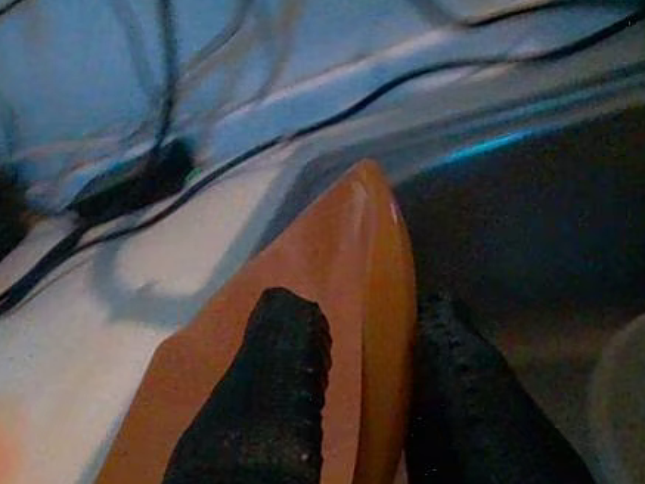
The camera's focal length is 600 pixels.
Query: Estimate how far from the lens point column 414, row 413 is. [centimetres] Roughly is fine. Number only.
Result: 8
Query: Need depth of point column 297, row 353 from the camera. [centimetres] Roughly is fine. Number only.
Result: 8
Query: Can you tell how far point column 198, row 471 is from the camera in centimetres? Roughly is fine. Number only.
Result: 6
Query: i need the depth for point column 245, row 189
[centimetres] Roughly is fine. Number only.
Result: 49
Query: Which one is more distant from the lens: point column 247, row 360 or point column 641, row 137?
Result: point column 641, row 137
Query: How far back from the lens is point column 352, row 47 in centimetres? Roughly is fine. Number only.
Result: 47
Query: For the log: distance between point column 414, row 413 and point column 352, row 47 in centimetres? Roughly is fine. Number only.
Result: 43
Query: Measure point column 641, row 137 to point column 245, row 189, straight line. [centimetres] Roughly is fine. Number only.
Result: 29
